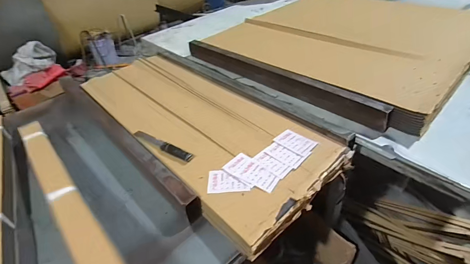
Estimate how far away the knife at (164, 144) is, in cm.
80.7
